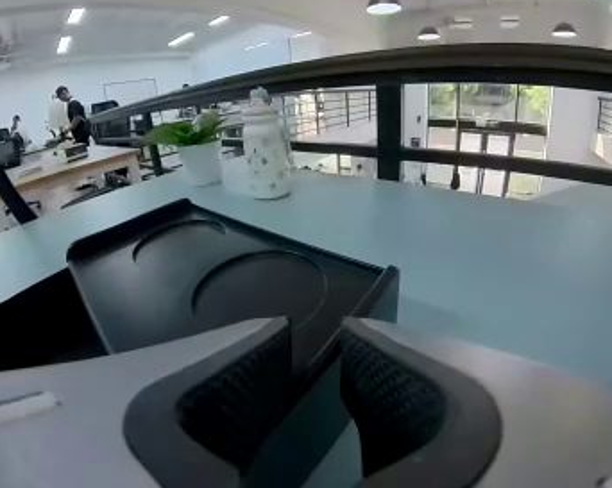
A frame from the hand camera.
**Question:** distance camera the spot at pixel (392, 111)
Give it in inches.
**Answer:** 21.5

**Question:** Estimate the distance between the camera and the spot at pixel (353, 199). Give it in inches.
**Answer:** 18.0

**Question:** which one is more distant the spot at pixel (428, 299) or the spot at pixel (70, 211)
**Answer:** spot at pixel (70, 211)

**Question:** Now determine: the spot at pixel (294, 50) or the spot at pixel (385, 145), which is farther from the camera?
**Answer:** spot at pixel (294, 50)

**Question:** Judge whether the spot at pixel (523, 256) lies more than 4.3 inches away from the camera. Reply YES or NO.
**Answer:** YES

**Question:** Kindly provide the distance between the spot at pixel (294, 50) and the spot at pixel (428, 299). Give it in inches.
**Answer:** 229.7

